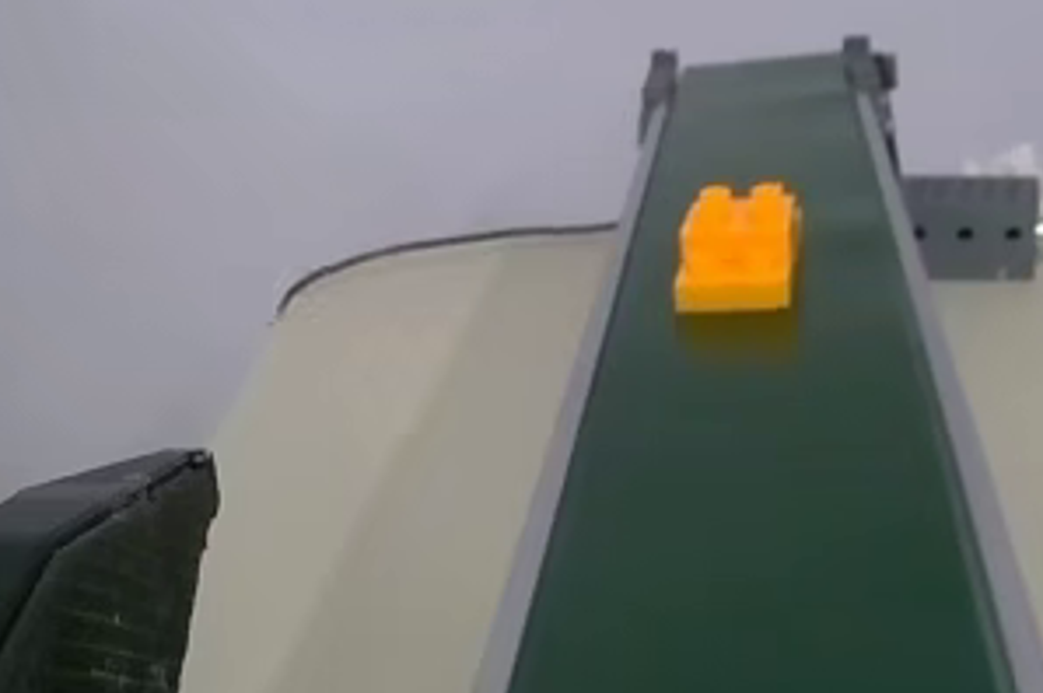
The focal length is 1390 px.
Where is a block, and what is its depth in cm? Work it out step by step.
Location: (736, 246)
Endpoints: (680, 248), (796, 248)
Span in the image = 796 - 680 = 116 px
True span ≈ 3.0 cm
Depth = focal length × true span / span in the image = 1390 × 3.0 / 116 = 35.9 cm
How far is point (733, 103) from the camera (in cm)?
61.5
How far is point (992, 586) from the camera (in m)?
0.231
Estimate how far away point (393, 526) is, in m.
0.445
